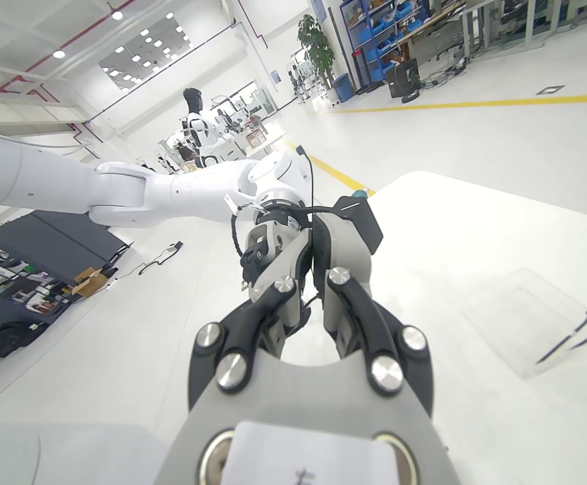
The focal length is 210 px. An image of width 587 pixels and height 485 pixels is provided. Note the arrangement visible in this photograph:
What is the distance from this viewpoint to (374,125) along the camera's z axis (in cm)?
295.7

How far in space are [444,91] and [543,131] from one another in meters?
1.729

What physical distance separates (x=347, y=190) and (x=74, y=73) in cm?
757.8

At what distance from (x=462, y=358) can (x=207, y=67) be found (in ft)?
24.072

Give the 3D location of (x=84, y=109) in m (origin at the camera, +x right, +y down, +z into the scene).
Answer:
(-5.859, -3.040, 5.257)

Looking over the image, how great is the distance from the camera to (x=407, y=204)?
52.0 cm

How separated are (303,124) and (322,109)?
84.9 centimetres

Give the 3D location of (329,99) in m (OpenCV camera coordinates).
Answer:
(0.456, -3.177, 5.092)

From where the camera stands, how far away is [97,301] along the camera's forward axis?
2927mm

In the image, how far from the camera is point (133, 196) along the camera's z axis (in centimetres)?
35.7

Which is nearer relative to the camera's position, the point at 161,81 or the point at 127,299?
the point at 127,299

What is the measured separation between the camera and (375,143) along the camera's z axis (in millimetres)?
2524

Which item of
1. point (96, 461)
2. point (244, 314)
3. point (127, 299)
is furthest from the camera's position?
point (127, 299)

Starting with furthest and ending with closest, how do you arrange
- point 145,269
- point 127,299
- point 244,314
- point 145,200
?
point 145,269
point 127,299
point 145,200
point 244,314

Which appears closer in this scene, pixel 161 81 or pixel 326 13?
pixel 326 13

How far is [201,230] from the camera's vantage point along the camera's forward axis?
3.193 meters

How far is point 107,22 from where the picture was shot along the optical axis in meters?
4.443

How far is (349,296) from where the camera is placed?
0.263 feet

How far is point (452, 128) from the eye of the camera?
193.6cm

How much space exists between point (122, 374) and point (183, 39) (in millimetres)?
6991

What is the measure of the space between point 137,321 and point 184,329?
2.772 feet

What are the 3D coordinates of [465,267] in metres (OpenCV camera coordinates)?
(0.260, 0.069, 0.342)

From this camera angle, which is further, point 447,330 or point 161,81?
point 161,81
